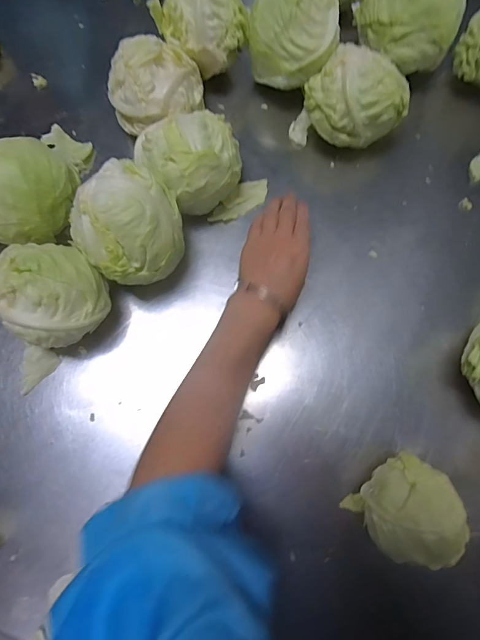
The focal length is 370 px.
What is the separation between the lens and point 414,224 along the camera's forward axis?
18.70 inches

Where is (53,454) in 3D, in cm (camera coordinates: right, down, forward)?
(-20.5, 14.8, 40.3)

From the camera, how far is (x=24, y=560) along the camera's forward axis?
38.2 centimetres

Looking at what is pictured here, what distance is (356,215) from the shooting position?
0.486 metres

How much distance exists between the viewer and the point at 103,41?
553 mm

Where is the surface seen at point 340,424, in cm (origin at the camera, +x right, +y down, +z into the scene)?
(11.6, 11.9, 42.1)

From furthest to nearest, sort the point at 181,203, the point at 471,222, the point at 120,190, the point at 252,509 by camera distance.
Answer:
the point at 471,222
the point at 181,203
the point at 252,509
the point at 120,190

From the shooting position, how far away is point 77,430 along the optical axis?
41.2 cm

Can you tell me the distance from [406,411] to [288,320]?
0.170 metres

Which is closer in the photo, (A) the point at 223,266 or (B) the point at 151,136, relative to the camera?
(B) the point at 151,136

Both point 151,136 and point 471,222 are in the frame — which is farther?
point 471,222

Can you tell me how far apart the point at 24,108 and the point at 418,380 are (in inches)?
25.61

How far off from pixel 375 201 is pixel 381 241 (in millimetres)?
61

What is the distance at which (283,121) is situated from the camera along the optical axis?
516 mm

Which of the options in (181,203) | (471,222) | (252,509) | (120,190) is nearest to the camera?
(120,190)

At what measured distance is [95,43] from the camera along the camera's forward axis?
55.1 cm

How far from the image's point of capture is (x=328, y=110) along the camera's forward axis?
0.438m

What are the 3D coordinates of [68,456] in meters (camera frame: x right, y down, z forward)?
(-0.189, 0.151, 0.404)

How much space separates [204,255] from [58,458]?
289mm

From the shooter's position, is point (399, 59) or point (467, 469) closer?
point (467, 469)

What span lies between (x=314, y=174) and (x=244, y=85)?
0.172 meters

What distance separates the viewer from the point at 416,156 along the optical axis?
1.651 ft

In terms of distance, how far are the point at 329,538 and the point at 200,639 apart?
0.247 m
